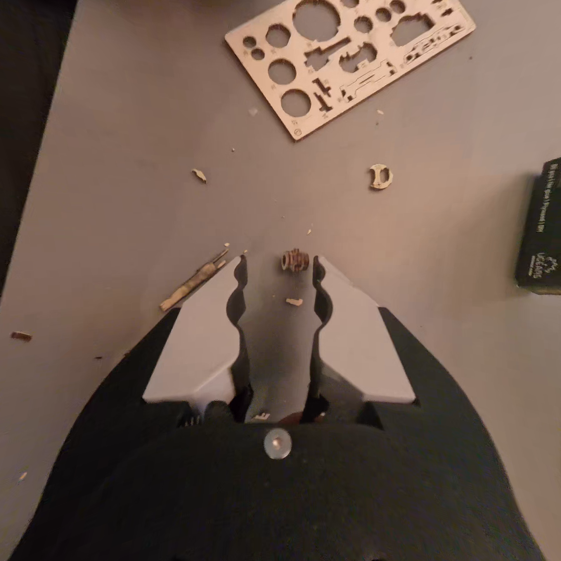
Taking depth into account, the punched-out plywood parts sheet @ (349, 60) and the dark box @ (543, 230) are 180 millimeters apart.
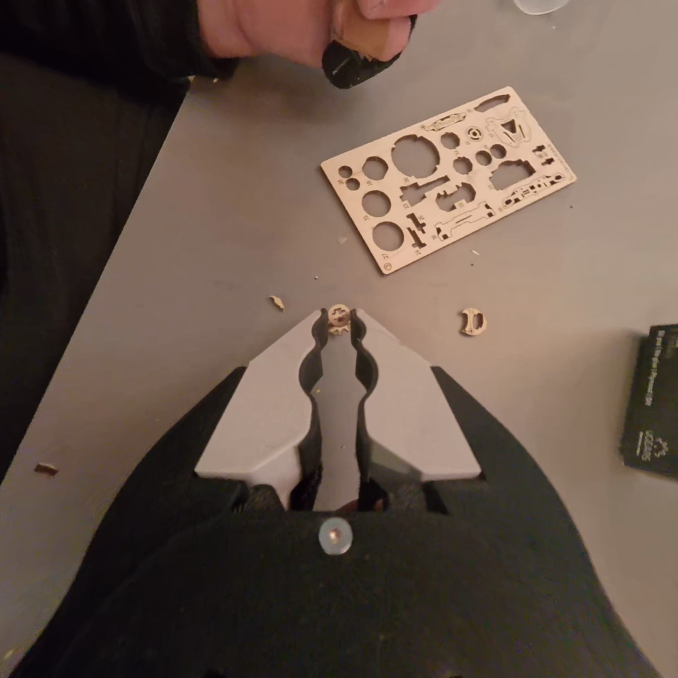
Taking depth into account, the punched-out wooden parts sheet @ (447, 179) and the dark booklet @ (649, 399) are 188 millimeters apart.
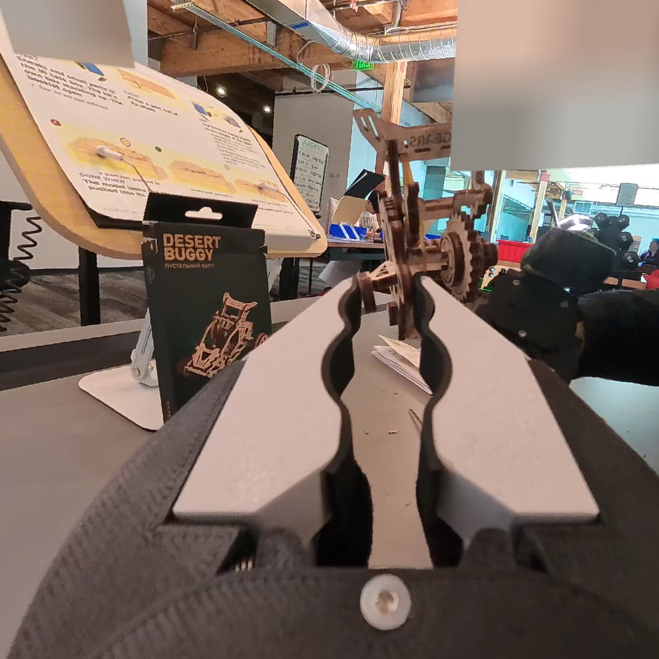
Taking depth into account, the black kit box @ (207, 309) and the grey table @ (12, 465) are 171 millimeters apart.
